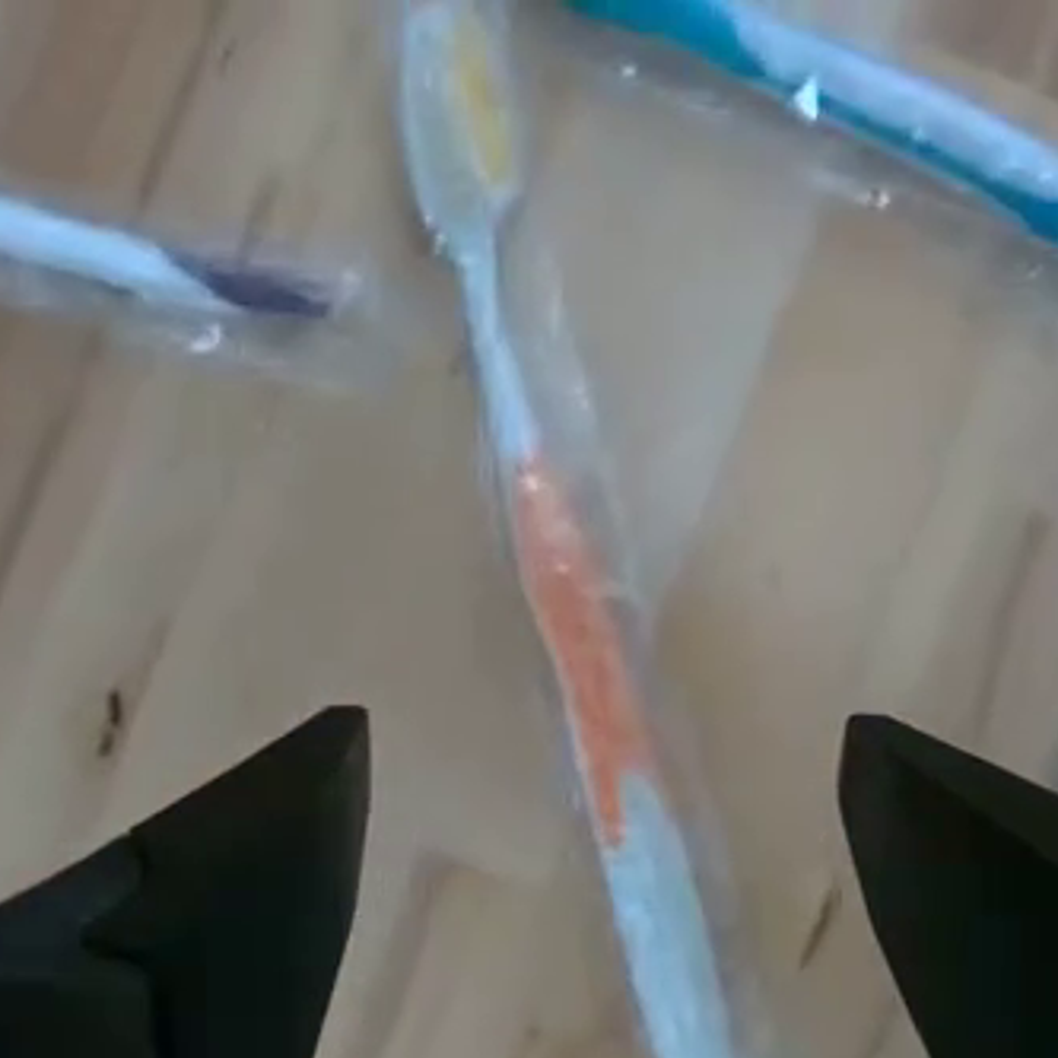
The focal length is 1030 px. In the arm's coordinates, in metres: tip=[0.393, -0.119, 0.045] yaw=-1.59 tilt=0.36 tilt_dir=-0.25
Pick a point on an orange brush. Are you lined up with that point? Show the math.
Orange brush: pixel (560, 621)
Where the gripper would land: (549, 688)
Offset right in the picture ~ 0.002 m
Offset up in the picture ~ 0.010 m
Picture right, in the arm's axes = (cos(yaw), sin(yaw)) = (cos(-1.59), sin(-1.59)) = (-0.019, -1.000)
Picture up, in the arm's axes = (-sin(yaw), cos(yaw)) = (1.000, -0.019)
Move = offset right * picture right + offset up * picture up = 0.002 * (-0.019, -1.000) + 0.010 * (1.000, -0.019) = (0.010, -0.002) m
New position = tip + move = (0.393, -0.119) + (0.010, -0.002) = (0.403, -0.121) m
Distance to move = sqrt(0.010**2 + (-0.002)**2) = 0.010 m
Lined up (within 0.02 m)? 0.010 < 0.02, so yes
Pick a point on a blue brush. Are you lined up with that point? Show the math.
Blue brush: pixel (926, 128)
Where the gripper would land: (549, 688)
Offset right in the picture ~ 0.058 m
Offset up in the picture ~ 0.088 m
Picture right, in the arm's axes = (cos(yaw), sin(yaw)) = (cos(-1.59), sin(-1.59)) = (-0.019, -1.000)
Picture up, in the arm's axes = (-sin(yaw), cos(yaw)) = (1.000, -0.019)
Move = offset right * picture right + offset up * picture up = 0.058 * (-0.019, -1.000) + 0.088 * (1.000, -0.019) = (0.087, -0.060) m
New position = tip + move = (0.393, -0.119) + (0.087, -0.060) = (0.480, -0.179) m
Distance to move = sqrt(0.087**2 + (-0.060)**2) = 0.106 m
Lined up (within 0.02 m)? 0.106 >= 0.02, so no
